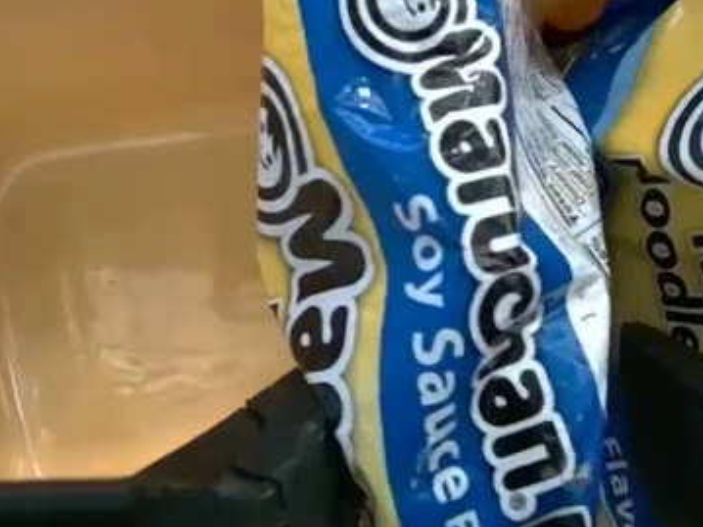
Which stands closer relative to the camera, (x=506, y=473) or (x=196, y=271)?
(x=506, y=473)

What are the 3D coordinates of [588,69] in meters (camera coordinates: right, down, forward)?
(0.041, -0.033, 0.103)

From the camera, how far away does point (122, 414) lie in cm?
18.7

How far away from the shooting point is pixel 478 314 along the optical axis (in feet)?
0.233

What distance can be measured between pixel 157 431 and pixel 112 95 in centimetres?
9.3

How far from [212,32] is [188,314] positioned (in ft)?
0.286

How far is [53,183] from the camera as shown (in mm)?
178

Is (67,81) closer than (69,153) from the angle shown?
Yes

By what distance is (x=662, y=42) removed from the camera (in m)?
0.087

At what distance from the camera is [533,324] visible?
2.83 inches

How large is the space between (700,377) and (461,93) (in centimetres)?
4.9

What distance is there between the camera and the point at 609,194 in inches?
3.92

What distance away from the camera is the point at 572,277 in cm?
7.2

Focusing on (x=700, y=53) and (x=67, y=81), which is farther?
(x=67, y=81)

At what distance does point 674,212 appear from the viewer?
9.0 centimetres

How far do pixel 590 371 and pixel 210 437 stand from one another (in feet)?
0.142

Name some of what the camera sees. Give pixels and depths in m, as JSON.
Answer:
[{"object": "yellow-blue soy sauce packet", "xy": [433, 224], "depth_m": 0.070}]

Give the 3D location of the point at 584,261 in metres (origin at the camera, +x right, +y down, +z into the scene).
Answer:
(0.029, 0.000, 0.075)
